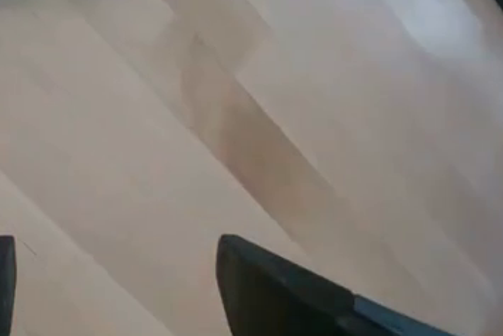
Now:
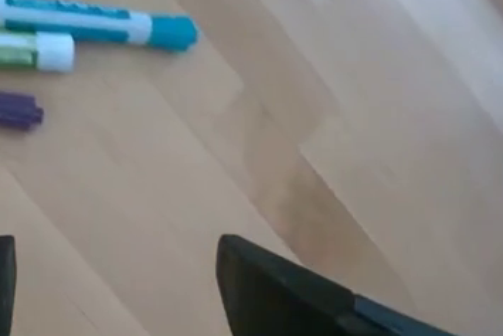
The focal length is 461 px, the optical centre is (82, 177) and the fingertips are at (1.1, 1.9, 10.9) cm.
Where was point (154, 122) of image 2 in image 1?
[85, 53]
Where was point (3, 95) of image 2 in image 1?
out of view
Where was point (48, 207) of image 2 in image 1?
out of view
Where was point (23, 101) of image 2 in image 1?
out of view
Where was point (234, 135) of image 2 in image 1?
[168, 64]
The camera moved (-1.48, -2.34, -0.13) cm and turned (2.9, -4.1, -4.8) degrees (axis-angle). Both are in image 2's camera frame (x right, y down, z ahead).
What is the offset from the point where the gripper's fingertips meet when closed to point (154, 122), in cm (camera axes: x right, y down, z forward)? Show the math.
Match in image 1: (85, 53)
Lens distortion: small
With the camera's turn undone = (85, 53) rotated by (-2.9, 4.1, 4.8) degrees = (127, 79)
Disparity in y = 79 - 122 = -43 px
Pixels from centre = 79 - 177 = -98 px
Depth = (focal length * move down - pixels from centre * move ahead) / disparity = (461 * (-2.34) - (-98) * (-0.13)) / (-43) = (-1078.74 - 12.74) / (-43) = -1091.48 / (-43) = 25.4 cm
Right of the camera = (x - centre x) * depth / focal length = (154 - 82) * 25.4 / 461 = 4.0 cm
Down from the camera = (y - centre y) * depth / focal length = (122 - 177) * 25.4 / 461 = -3.0 cm
Offset = (right, down, depth) - fingertips = (4.0, -3.0, 25.4) - (1.1, 1.9, 10.9) = (2.9, -4.9, 14.5) cm
Would the fingertips close on that exact spot? no
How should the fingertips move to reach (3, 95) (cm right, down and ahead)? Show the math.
Match in image 1: out of view, so can't triangulate
Depth ≈ 22.5 cm
Right of the camera = (x - centre x) * depth / focal length = (3 - 82) * 22.5 / 461 = -3.9 cm
Down from the camera = (y - centre y) * depth / focal length = (95 - 177) * 22.5 / 461 = -4.0 cm
Offset = (right, down, depth) - fingertips = (-3.9, -4.0, 22.5) - (1.1, 1.9, 10.9) = (-5.0, -5.9, 11.6) cm
Would the fingertips close on that exact spot? no
